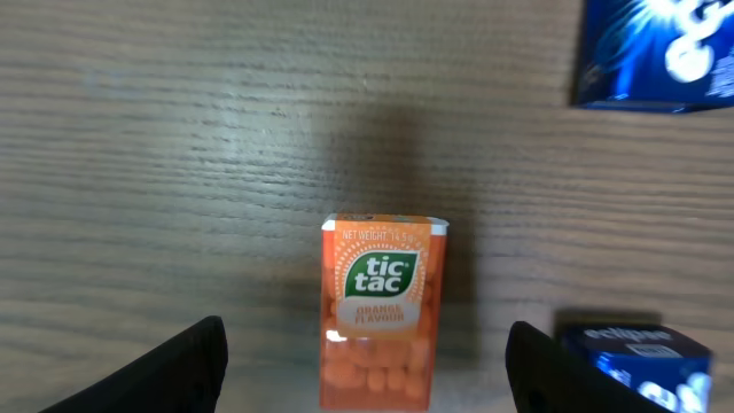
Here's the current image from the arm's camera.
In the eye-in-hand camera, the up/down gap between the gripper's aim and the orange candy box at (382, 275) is 0.8 centimetres up.
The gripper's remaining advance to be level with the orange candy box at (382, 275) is 1.9 centimetres.
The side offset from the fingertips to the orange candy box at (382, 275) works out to 0.5 centimetres right.
